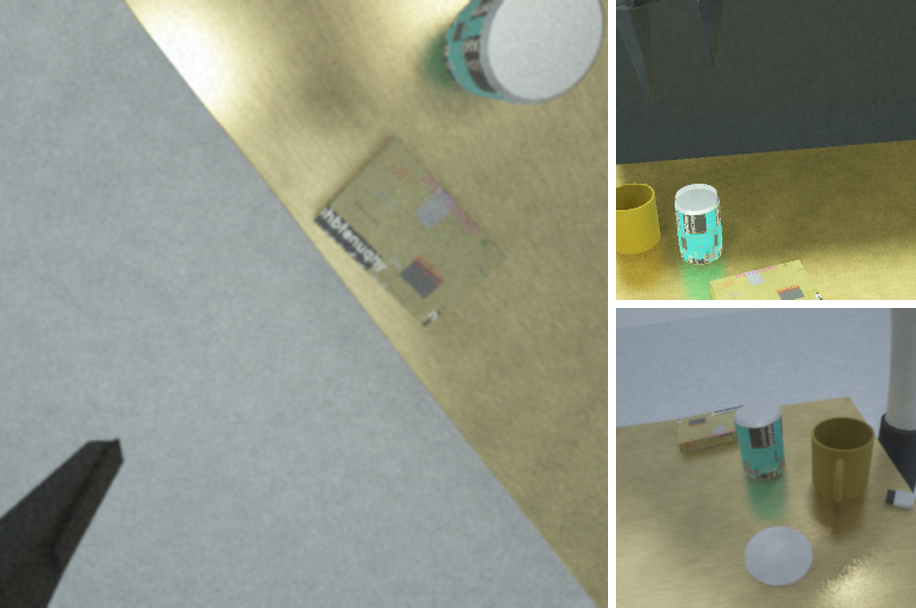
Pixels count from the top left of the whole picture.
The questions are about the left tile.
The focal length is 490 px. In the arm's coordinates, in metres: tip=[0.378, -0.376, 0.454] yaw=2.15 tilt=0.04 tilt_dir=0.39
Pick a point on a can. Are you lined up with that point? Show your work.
Can: at (524, 48)
Where the gripper would land: (339, 160)
Offset right in the image ~ 0.107 m
Offset up in the image ~ 0.084 m
Image right, in the arm's axes = (cos(yaw), sin(yaw)) = (cos(2.15), sin(2.15)) = (-0.547, 0.837)
Image up, in the arm's axes = (-sin(yaw), cos(yaw)) = (-0.837, -0.547)
Move = offset right * image right + offset up * image up = 0.107 * (-0.547, 0.837) + 0.084 * (-0.837, -0.547) = (-0.129, 0.044) m
New position = tip + move = (0.378, -0.376) + (-0.129, 0.044) = (0.249, -0.332) m
Distance to move = sqrt((-0.129)**2 + 0.044**2) = 0.136 m
Lined up (within 0.02 m)? 0.136 >= 0.02, so no
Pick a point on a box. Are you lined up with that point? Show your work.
Box: at (409, 233)
Where the gripper would land: (339, 160)
Offset right in the image ~ 0.062 m
Offset up in the image ~ -0.059 m
Image right, in the arm's axes = (cos(yaw), sin(yaw)) = (cos(2.15), sin(2.15)) = (-0.547, 0.837)
Image up, in the arm's axes = (-sin(yaw), cos(yaw)) = (-0.837, -0.547)
Move = offset right * image right + offset up * image up = 0.062 * (-0.547, 0.837) + (-0.059) * (-0.837, -0.547) = (0.015, 0.084) m
New position = tip + move = (0.378, -0.376) + (0.015, 0.084) = (0.393, -0.292) m
Distance to move = sqrt(0.015**2 + 0.084**2) = 0.085 m
Lined up (within 0.02 m)? 0.085 >= 0.02, so no
